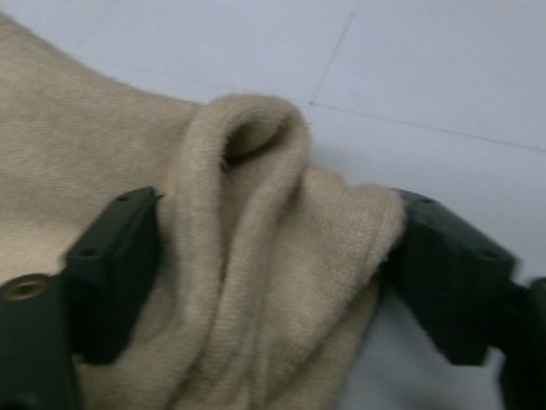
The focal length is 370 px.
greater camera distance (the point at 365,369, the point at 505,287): point at 365,369
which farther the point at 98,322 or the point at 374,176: point at 374,176
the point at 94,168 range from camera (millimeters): 118
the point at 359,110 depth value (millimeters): 135
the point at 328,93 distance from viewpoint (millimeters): 140
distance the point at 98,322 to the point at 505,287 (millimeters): 76
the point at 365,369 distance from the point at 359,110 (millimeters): 85
